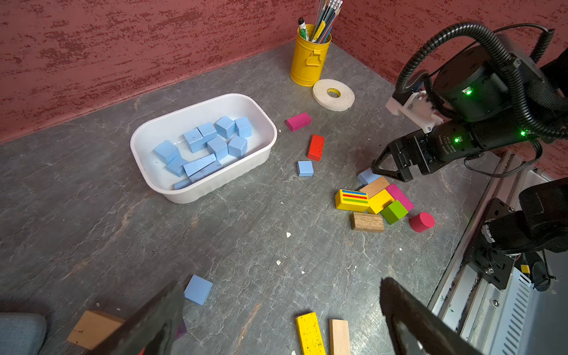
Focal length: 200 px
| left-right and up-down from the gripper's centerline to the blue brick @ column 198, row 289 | Left by 4.8 inches, down by 7.1 inches. |
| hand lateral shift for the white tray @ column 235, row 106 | Left by 4.1 inches. |
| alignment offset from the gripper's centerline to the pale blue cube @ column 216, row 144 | Left by 5.2 inches, down by 1.7 inches. |
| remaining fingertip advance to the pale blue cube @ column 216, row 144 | 12.8 inches. |
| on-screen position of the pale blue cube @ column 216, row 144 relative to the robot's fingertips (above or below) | Above. |
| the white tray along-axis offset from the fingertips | 16.1 inches. |
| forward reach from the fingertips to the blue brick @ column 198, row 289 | 5.0 inches. |
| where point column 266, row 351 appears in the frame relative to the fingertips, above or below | Below. |
